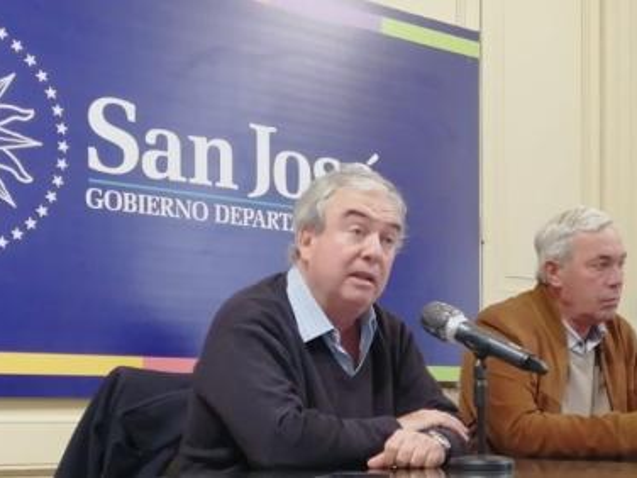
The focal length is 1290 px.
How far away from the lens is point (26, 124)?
9.79ft

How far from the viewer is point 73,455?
2551 mm

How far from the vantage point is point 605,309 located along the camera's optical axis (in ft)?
9.50

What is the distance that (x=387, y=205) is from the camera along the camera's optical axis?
2334mm

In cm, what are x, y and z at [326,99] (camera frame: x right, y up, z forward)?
(2, 39, 359)

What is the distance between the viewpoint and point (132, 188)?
3154 millimetres

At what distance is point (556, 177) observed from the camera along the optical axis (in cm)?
430

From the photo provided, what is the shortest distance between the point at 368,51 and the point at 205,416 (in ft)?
5.98

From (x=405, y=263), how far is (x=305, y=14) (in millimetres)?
760

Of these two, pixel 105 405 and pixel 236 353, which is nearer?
pixel 236 353

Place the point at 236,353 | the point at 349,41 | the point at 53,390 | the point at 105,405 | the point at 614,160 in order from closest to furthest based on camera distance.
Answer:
1. the point at 236,353
2. the point at 105,405
3. the point at 53,390
4. the point at 349,41
5. the point at 614,160

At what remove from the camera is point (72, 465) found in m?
2.54

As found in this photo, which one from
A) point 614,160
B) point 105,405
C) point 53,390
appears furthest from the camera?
point 614,160

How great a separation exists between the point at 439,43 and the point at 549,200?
720mm

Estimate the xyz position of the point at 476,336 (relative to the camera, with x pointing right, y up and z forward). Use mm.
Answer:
(246, -151, 2004)

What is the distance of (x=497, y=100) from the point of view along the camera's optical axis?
4078mm

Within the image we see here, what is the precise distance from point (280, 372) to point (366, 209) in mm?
374

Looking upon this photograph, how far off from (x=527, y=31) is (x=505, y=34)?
12 centimetres

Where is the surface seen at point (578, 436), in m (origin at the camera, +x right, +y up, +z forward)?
(0.50, -0.38, 2.50)

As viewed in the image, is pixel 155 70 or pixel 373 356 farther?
pixel 155 70

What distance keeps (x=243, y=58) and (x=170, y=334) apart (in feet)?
2.47

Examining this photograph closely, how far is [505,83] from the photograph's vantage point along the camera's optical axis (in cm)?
412

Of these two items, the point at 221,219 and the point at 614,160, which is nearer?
the point at 221,219
